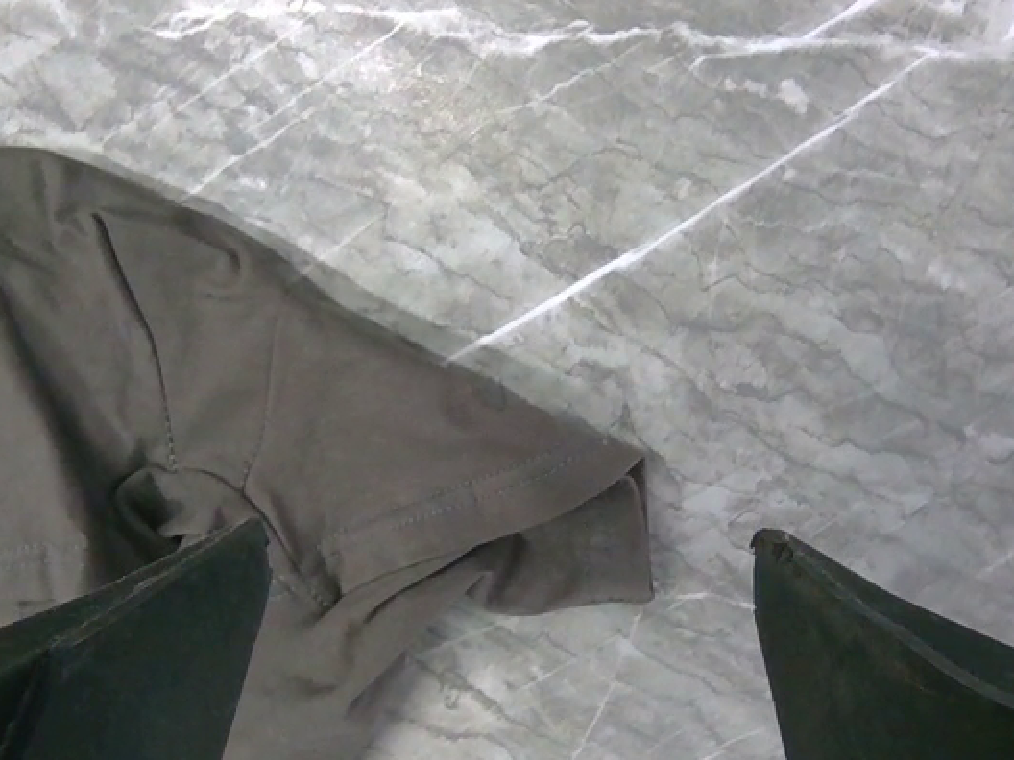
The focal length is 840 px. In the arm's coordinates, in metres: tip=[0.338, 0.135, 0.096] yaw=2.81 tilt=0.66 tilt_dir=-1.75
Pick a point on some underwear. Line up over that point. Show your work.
Underwear: at (91, 407)
Spot straight below the gripper: (546, 458)
Error right in the picture ≈ -0.136 m
Error up in the picture ≈ 0.008 m
Picture right, in the arm's axes = (cos(yaw), sin(yaw)) = (cos(2.81), sin(2.81)) = (-0.946, 0.326)
Picture up, in the arm's axes = (-sin(yaw), cos(yaw)) = (-0.326, -0.946)
Move = error right · picture right + error up · picture up = -0.136 · (-0.946, 0.326) + 0.008 · (-0.326, -0.946) = (0.126, -0.052) m
Goal = tip + move = (0.338, 0.135) + (0.126, -0.052) = (0.464, 0.083) m
Distance to move = √(0.126² + (-0.052)²) = 0.136 m
Already lined up (within 0.02 m)? 0.136 ≥ 0.02, so no
